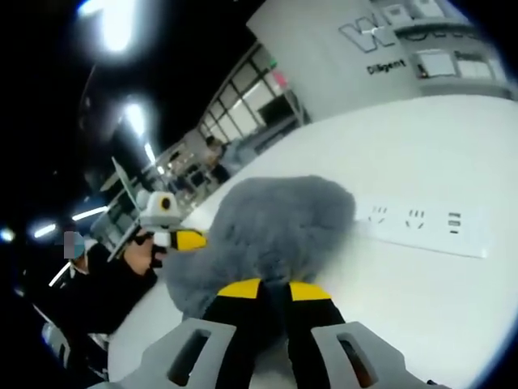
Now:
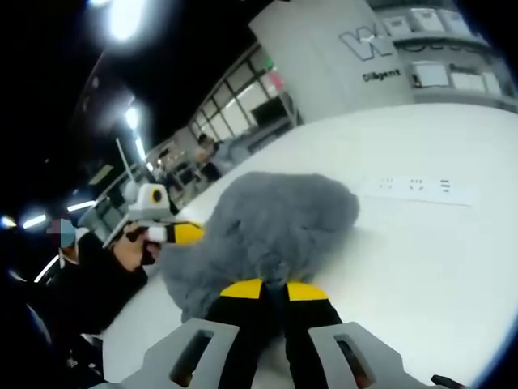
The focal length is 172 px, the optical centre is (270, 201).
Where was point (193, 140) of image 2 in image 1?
[203, 142]
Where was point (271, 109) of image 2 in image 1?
[278, 106]
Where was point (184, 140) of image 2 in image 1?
[193, 143]
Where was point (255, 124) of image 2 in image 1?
[263, 123]
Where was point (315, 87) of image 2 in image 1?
[320, 84]
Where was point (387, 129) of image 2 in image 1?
[394, 122]
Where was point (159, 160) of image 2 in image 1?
[170, 164]
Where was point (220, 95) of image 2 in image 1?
[226, 96]
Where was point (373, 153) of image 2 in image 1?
[381, 148]
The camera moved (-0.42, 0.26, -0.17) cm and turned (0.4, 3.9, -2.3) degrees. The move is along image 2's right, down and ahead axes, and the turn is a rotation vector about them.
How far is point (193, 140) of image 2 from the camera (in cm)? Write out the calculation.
Match in image 1: (203, 142)
Lens distortion: too large to triangulate
Estimated depth ≈ 541.9 cm
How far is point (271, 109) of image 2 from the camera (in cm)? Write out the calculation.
Match in image 1: (278, 106)
Lens distortion: too large to triangulate
Estimated depth ≈ 329.9 cm
